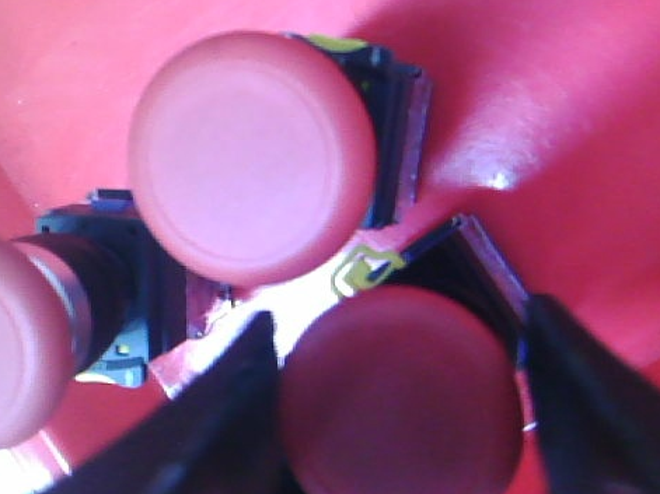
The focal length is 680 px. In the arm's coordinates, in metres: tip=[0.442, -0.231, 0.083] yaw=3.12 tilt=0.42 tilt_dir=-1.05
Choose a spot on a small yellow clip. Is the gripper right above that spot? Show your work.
Small yellow clip: at (360, 265)
Going straight down, the gripper lands at: (408, 356)
Error right in the picture ≈ -0.025 m
Error up in the picture ≈ 0.007 m
Picture right, in the arm's axes = (cos(yaw), sin(yaw)) = (cos(3.12), sin(3.12)) = (-1.000, 0.022)
Picture up, in the arm's axes = (-sin(yaw), cos(yaw)) = (-0.022, -1.000)
Move = error right · picture right + error up · picture up = -0.025 · (-1.000, 0.022) + 0.007 · (-0.022, -1.000) = (0.025, -0.008) m
New position = tip + move = (0.442, -0.231) + (0.025, -0.008) = (0.467, -0.239) m
Length of the move = √(0.025² + (-0.008)²) = 0.026 m
Lined up (within 0.02 m)? 0.026 ≥ 0.02, so no
